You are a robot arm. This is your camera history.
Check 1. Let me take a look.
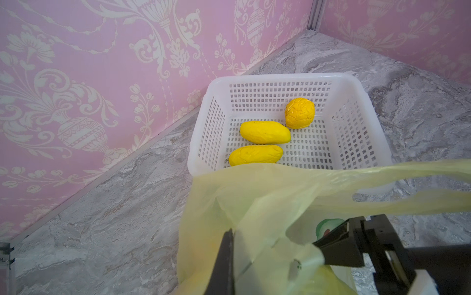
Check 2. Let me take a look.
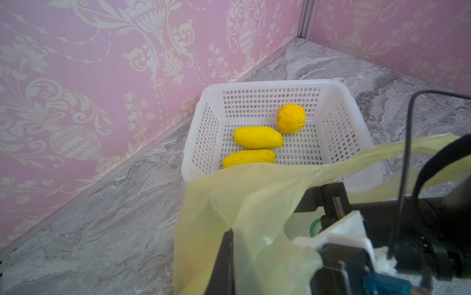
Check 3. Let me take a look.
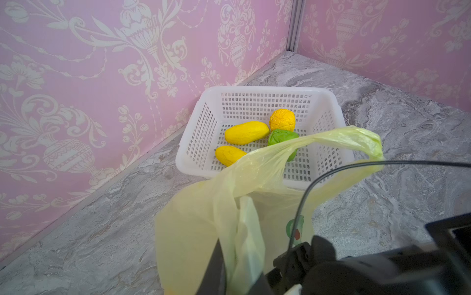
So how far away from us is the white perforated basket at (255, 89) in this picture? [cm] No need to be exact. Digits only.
45
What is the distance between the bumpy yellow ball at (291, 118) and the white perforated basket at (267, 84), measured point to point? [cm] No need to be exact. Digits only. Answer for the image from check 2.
10
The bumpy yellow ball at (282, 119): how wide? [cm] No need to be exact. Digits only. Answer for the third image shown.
7
